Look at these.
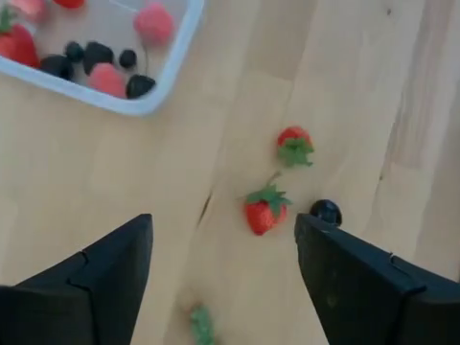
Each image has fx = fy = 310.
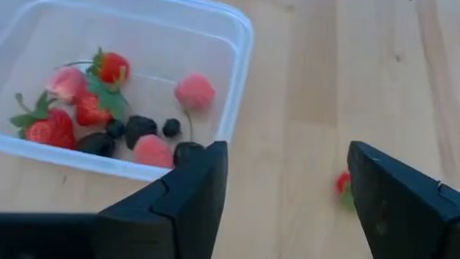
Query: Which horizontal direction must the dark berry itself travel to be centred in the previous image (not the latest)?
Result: left
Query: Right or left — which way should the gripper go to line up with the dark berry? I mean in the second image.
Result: left
